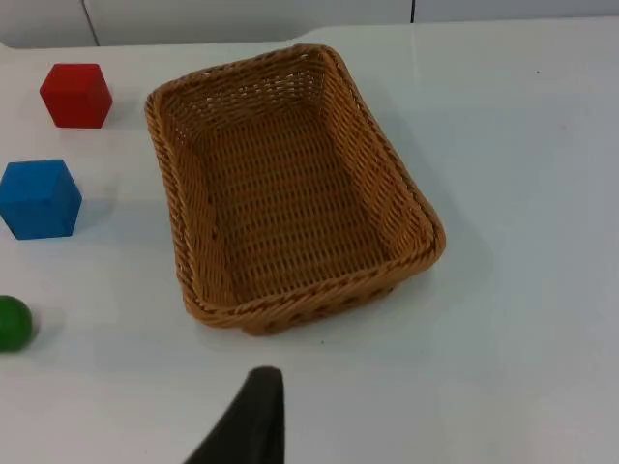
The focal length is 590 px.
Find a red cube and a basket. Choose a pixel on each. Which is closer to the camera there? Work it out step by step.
Red cube: pixel (75, 95), depth ≈ 59.3 cm
Basket: pixel (319, 290), depth ≈ 40.3 cm
Compare the depths: 40.3 < 59.3
Closer: basket
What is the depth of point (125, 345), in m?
0.458
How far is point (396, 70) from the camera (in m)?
0.662
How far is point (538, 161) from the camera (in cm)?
56.0
